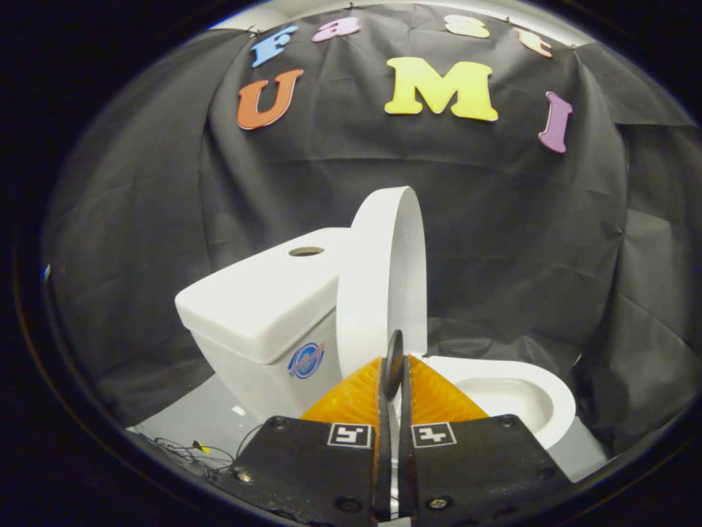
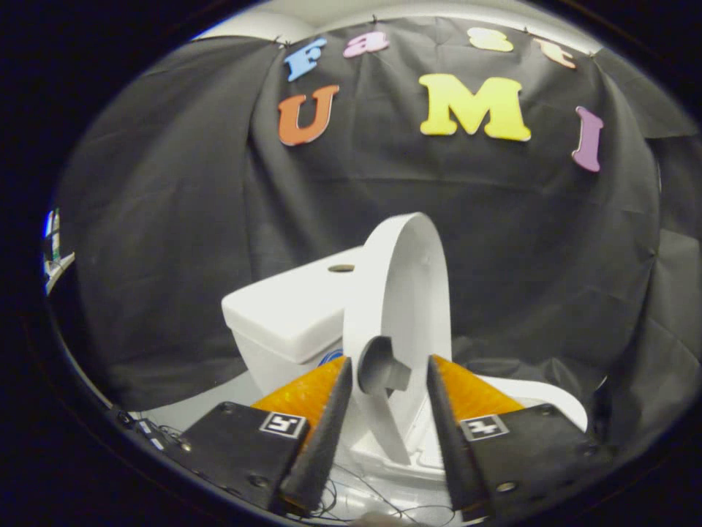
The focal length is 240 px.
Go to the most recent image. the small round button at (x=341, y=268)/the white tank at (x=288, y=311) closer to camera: The white tank.
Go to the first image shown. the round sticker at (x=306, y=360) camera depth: 19 cm.
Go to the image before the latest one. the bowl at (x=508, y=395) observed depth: 38 cm.
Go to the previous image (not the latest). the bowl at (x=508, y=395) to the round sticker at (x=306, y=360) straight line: 52 cm.
